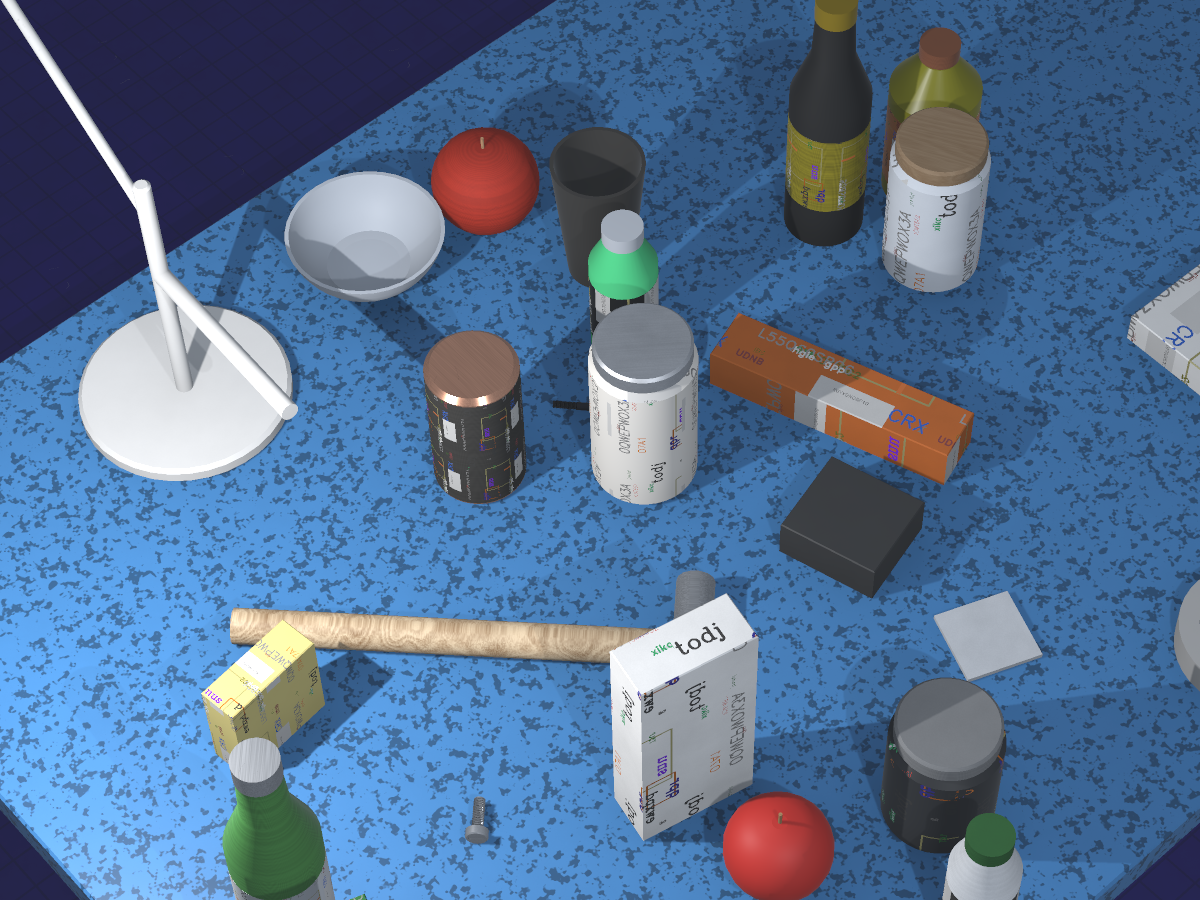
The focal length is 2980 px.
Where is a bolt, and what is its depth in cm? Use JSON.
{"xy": [477, 825], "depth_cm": 193.8}
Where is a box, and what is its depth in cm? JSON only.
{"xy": [265, 692], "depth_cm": 193.4}
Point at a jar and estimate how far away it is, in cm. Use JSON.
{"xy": [643, 403], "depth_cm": 200.2}
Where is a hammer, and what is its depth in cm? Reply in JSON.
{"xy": [462, 630], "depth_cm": 201.5}
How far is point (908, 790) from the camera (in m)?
1.882
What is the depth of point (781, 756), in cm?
198.2
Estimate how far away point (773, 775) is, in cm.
197.3
